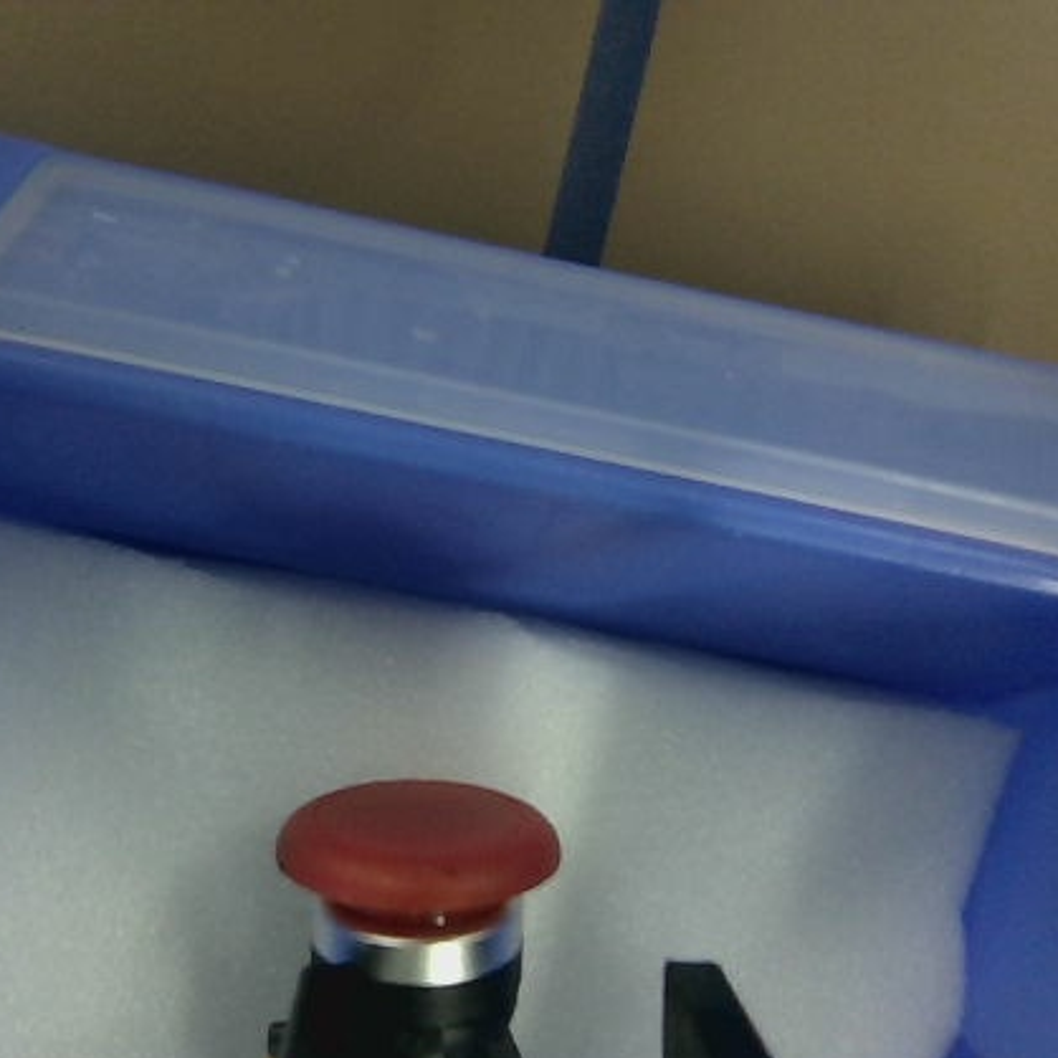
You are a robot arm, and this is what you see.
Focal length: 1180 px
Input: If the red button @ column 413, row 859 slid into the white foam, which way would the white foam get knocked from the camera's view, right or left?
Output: left
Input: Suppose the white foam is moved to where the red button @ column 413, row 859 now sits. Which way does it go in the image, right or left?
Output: right
